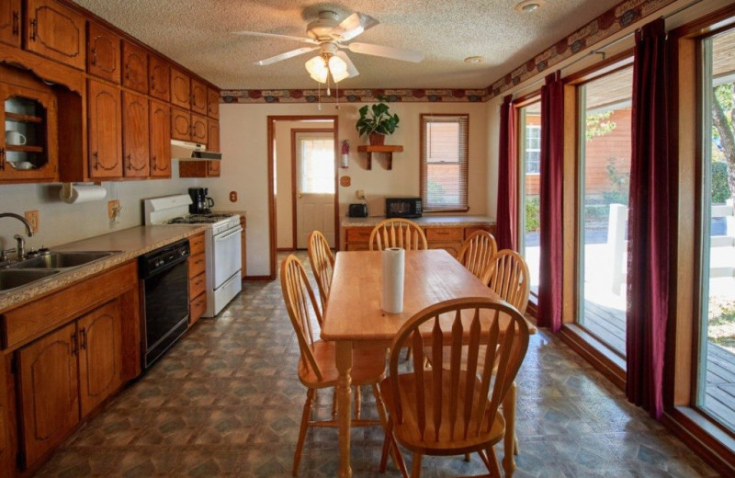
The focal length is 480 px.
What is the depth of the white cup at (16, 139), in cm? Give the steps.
Opposite edges: (5, 138), (27, 138)
Actual span ≈ 11.0 cm
Apparent span = 27 − 5 = 22 px
Distance from the camera = focal length × actual span ÷ apparent span = 480 × 11.0 ÷ 22 = 240.0 cm
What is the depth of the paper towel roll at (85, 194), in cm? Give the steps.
Opposite edges: (59, 193), (107, 193)
Actual span ≈ 30.6 cm
Apparent span = 107 − 59 = 48 px
Distance from the camera = focal length × actual span ÷ apparent span = 480 × 30.6 ÷ 48 = 306.0 cm
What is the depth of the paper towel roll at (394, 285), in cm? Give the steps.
Opposite edges: (394, 247), (394, 314)
Actual span ≈ 27.2 cm
Apparent span = 314 − 247 = 67 px
Distance from the camera = focal length × actual span ÷ apparent span = 480 × 27.2 ÷ 67 = 194.9 cm
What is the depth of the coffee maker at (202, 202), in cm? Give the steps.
Opposite edges: (201, 187), (201, 214)
Actual span ≈ 29.8 cm
Apparent span = 214 − 187 = 27 px
Distance from the camera = focal length × actual span ÷ apparent span = 480 × 29.8 ÷ 27 = 529.8 cm
